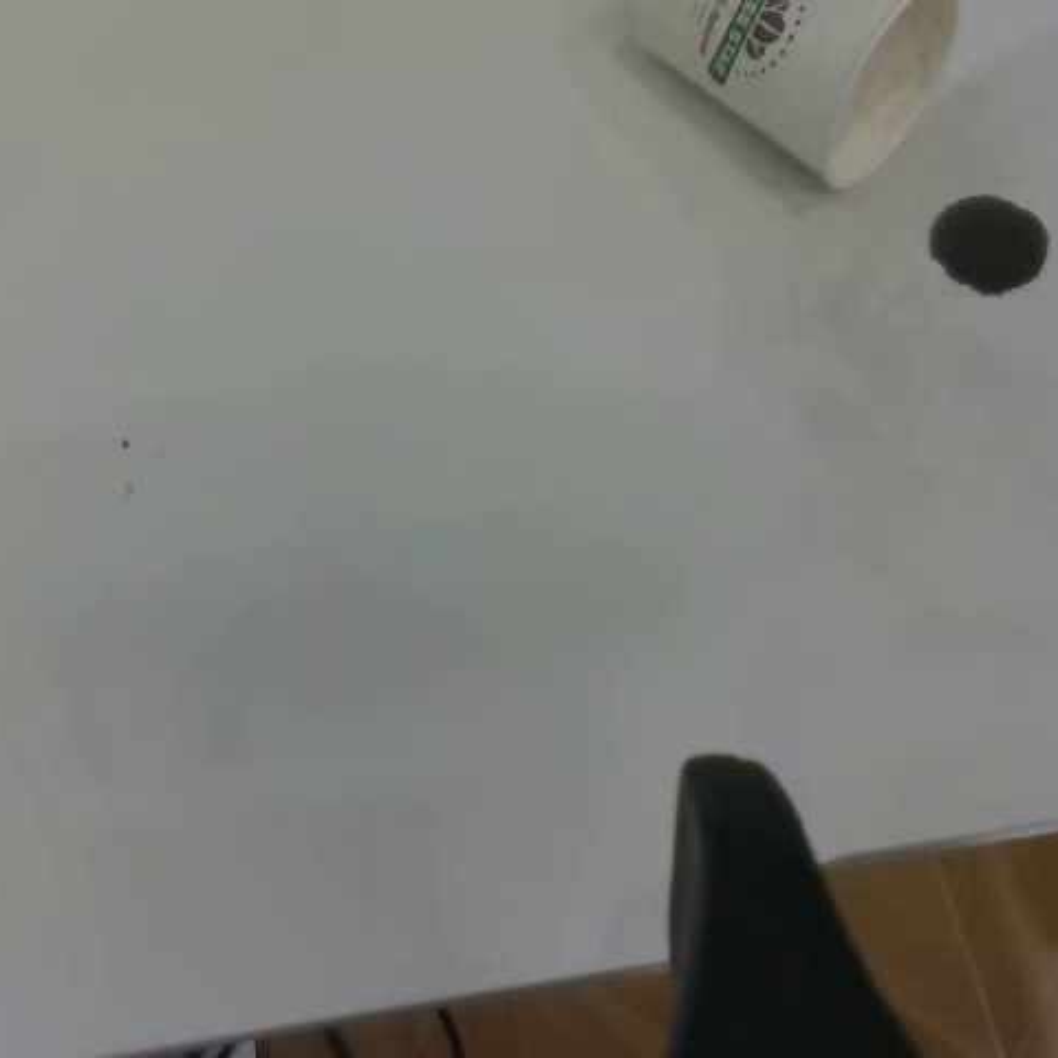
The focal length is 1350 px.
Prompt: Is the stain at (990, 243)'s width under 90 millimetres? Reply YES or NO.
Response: YES

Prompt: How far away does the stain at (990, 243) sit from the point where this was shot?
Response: 588 millimetres

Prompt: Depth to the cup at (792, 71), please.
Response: 552 millimetres

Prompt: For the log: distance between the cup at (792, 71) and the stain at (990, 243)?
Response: 119 millimetres

